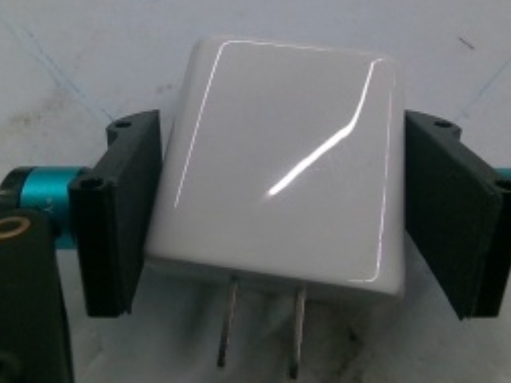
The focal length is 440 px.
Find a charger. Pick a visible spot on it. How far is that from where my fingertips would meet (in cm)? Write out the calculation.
Where the fingertips would meet: pixel (276, 169), depth ≈ 11.4 cm
Charger: pixel (276, 219), depth ≈ 7.5 cm
Forward = object depth − fingertip depth = 7.5 − 11.4 = -3.9 cm
Right of the fingertips ≈ -0.3 cm
Down from the fingertips ≈ 0.6 cm
Total distance = √(forward² + right² + down²) = √((-3.9)² + (-0.3)² + 0.6²) = 4.0 cm
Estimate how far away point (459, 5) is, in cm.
13.4
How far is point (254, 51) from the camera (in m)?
0.087
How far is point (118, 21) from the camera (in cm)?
13.4
